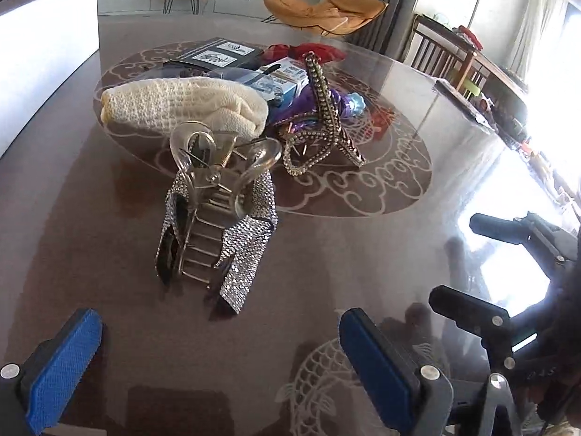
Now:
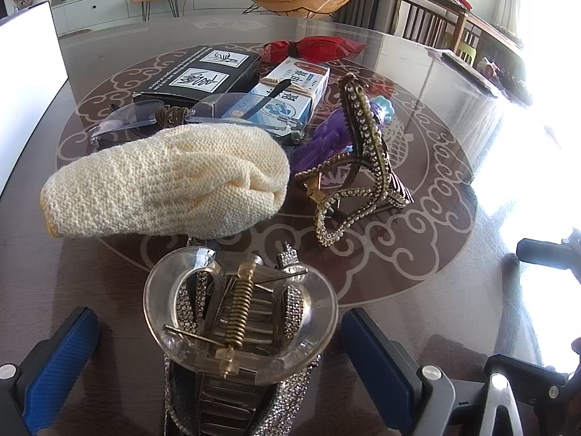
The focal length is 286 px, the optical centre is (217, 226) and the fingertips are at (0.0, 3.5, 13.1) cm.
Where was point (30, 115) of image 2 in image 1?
[67, 68]
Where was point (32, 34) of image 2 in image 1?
[76, 5]
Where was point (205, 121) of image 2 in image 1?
[216, 78]
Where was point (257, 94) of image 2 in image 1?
[254, 74]
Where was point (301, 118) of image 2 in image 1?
[286, 95]
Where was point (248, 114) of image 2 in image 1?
[246, 83]
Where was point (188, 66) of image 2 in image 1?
[206, 49]
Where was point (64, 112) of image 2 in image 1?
[92, 73]
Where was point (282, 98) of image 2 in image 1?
[274, 80]
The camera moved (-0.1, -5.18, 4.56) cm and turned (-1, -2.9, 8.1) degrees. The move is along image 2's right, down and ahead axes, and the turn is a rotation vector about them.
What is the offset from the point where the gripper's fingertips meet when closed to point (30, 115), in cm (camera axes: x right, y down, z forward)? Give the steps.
In image 1: (67, 68)
Lens distortion: too large to triangulate
Depth ≈ 19.3 cm
Right of the camera ≈ -16.0 cm
Down from the camera ≈ -9.5 cm
From the fingertips = (right, down, depth) - fingertips = (-16.0, -9.5, 19.3) - (0.0, 3.5, 13.1) = (-16.0, -13.0, 6.2) cm
Between the fingers? no
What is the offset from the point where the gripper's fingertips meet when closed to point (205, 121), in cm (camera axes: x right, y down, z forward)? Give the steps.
In image 1: (216, 78)
Lens distortion: too large to triangulate
Depth ≈ 13.7 cm
Right of the camera ≈ -0.6 cm
Down from the camera ≈ -5.3 cm
From the fingertips = (right, down, depth) - fingertips = (-0.6, -5.3, 13.7) - (0.0, 3.5, 13.1) = (-0.6, -8.8, 0.6) cm
Between the fingers? no
